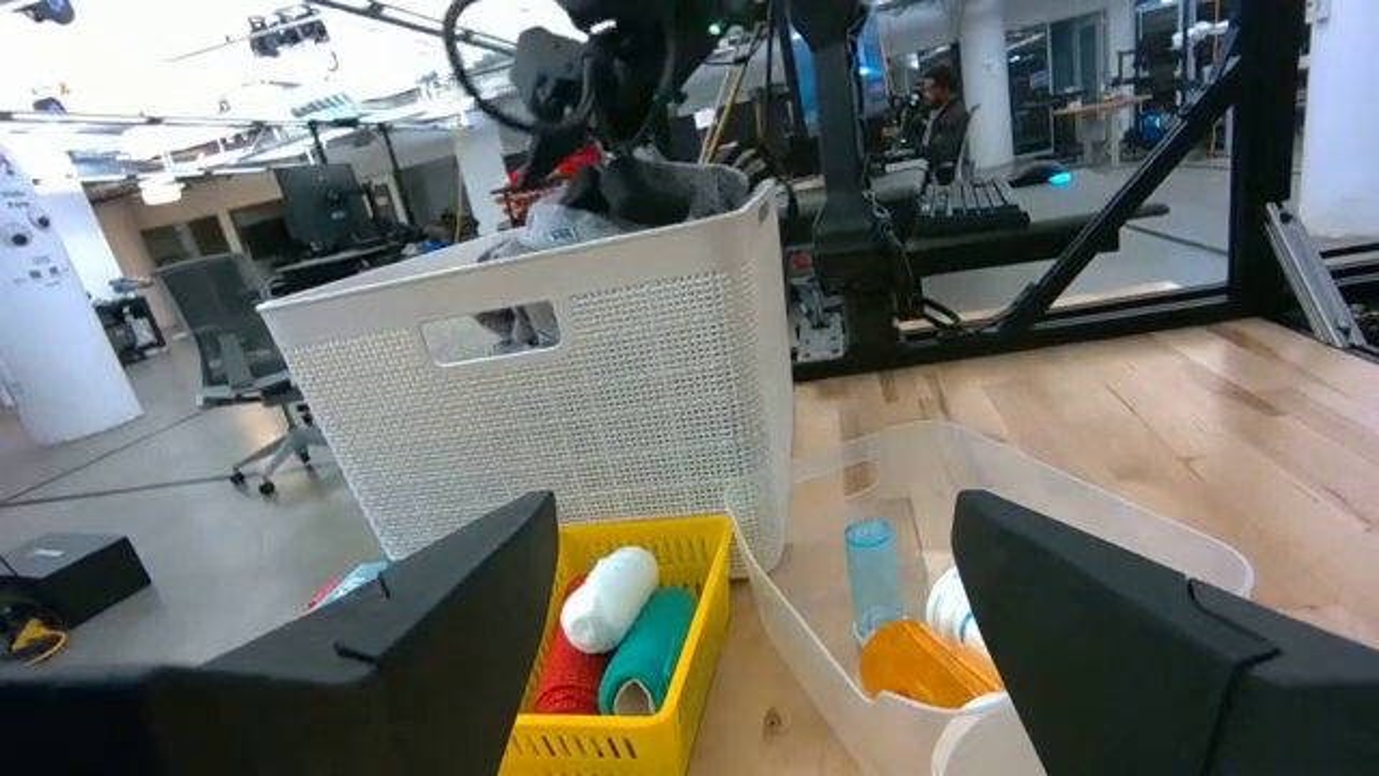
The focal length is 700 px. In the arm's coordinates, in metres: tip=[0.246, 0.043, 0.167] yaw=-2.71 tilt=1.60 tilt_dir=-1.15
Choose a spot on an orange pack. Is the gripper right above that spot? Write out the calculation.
Orange pack: at (912, 660)
Going straight down, the gripper lands: below the picture
Gap right in the picture ≈ 0.045 m
Gap up in the picture ≈ 0.132 m
Picture right, in the arm's axes = (cos(yaw), sin(yaw)) = (cos(-2.71), sin(-2.71)) = (-0.908, -0.418)
Picture up, in the arm's axes = (-sin(yaw), cos(yaw)) = (0.418, -0.908)
Move = gap right * picture right + gap up * picture up = 0.045 * (-0.908, -0.418) + 0.132 * (0.418, -0.908) = (0.014, -0.139) m
Target = tip + move = (0.246, 0.043) + (0.014, -0.139) = (0.260, -0.096) m
Distance to move = sqrt(0.014^2 + (-0.139)^2) = 0.140 m
Lined up (within 0.02 m)? 0.140 >= 0.02, so no
